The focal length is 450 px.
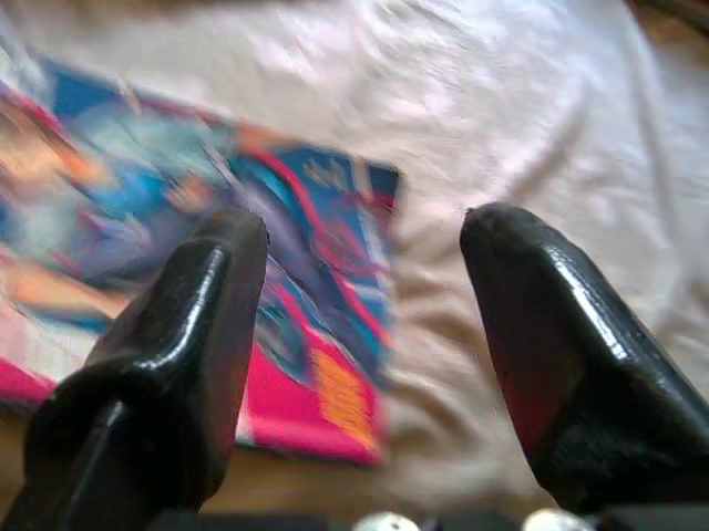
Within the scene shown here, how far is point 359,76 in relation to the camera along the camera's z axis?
0.963 feet

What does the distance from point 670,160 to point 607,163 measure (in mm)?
82

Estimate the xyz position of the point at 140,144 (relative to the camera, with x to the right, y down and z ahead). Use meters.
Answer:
(-0.097, -0.054, 0.203)

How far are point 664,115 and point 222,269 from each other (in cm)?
49.7

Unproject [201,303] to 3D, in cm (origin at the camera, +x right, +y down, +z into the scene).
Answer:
(-2.1, 0.6, 6.1)

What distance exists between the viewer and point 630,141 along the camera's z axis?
373 mm

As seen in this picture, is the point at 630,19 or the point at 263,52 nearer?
the point at 263,52

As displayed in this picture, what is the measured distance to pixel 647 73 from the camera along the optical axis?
1.501 feet

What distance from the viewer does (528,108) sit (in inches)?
13.61

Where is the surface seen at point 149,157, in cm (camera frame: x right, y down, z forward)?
(-9.2, -4.8, 20.2)

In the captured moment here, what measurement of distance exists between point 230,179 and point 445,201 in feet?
0.402

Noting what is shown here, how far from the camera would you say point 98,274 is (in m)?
0.168

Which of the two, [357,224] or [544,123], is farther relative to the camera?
[544,123]

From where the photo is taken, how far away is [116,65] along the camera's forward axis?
22.5 cm

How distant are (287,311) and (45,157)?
0.119 m

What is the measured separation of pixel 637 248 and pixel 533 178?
0.087 metres

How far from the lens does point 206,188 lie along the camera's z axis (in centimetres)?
20.2

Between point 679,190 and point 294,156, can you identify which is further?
point 679,190

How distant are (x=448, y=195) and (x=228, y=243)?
8.22 inches

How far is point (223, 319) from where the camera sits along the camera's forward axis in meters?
0.064

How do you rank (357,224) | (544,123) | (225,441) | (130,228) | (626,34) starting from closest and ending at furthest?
(225,441) < (130,228) < (357,224) < (544,123) < (626,34)

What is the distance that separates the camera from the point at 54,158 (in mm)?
185

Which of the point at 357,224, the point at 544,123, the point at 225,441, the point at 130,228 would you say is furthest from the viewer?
the point at 544,123
